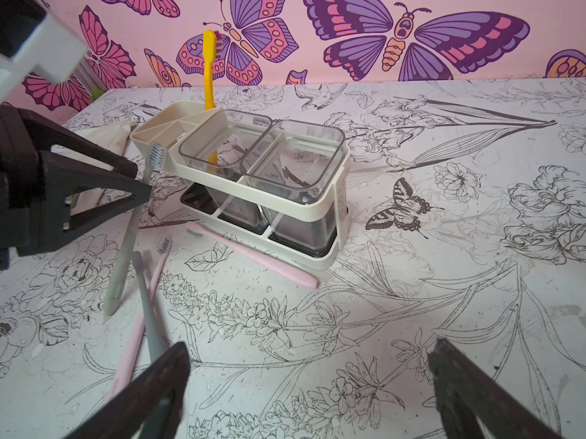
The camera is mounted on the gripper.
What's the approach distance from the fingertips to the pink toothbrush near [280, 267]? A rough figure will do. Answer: Approximately 150 mm
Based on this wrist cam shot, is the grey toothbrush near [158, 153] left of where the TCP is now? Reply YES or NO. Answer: YES
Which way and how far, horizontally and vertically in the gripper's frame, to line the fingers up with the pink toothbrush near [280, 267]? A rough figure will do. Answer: 33 mm to the left, 76 mm down
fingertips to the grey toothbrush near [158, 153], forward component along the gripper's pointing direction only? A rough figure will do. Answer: Approximately 177 mm
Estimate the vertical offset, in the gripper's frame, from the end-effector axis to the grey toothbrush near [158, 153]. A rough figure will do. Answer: 31 mm up
